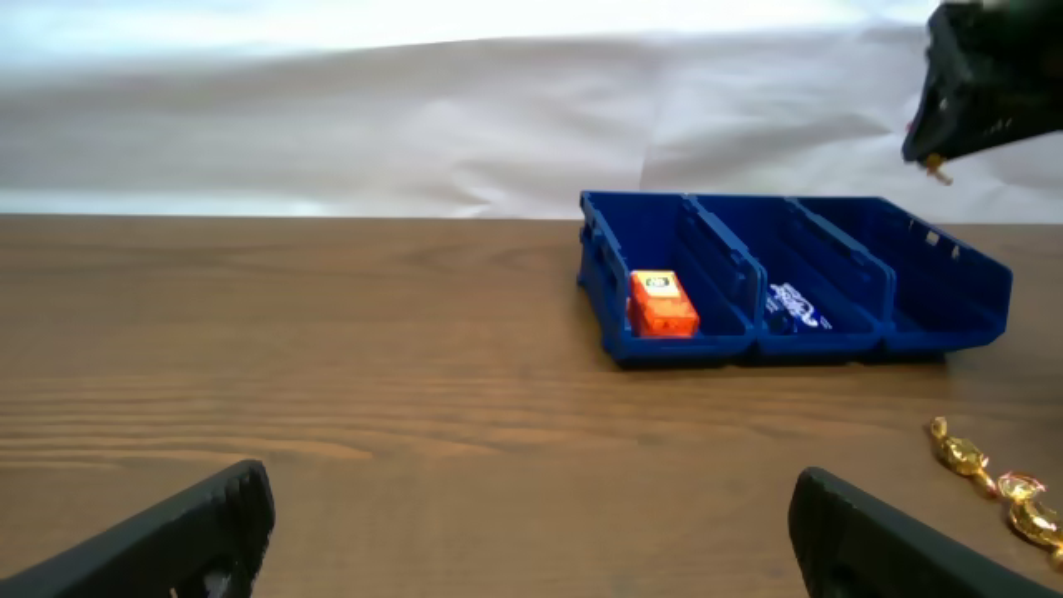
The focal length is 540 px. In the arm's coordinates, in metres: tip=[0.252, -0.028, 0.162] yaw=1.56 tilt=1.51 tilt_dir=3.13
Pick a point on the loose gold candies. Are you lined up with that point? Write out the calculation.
Loose gold candies: at (997, 489)
Where the gripper would land if it went straight down: below the image
Offset right in the image ≈ 0.283 m
Offset up in the image ≈ 0.172 m
Image right, in the arm's axes = (cos(yaw), sin(yaw)) = (cos(1.56), sin(1.56)) = (0.011, 1.000)
Image up, in the arm's axes = (-sin(yaw), cos(yaw)) = (-1.000, 0.011)
Move = offset right × image right + offset up × image up = 0.283 × (0.011, 1.000) + 0.172 × (-1.000, 0.011) = (-0.169, 0.285) m
Target = tip + move = (0.252, -0.028) + (-0.169, 0.285) = (0.083, 0.257) m
Length of the move = √((-0.169)² + 0.285²) = 0.331 m
Lined up (within 0.02 m)? 0.331 ≥ 0.02, so no
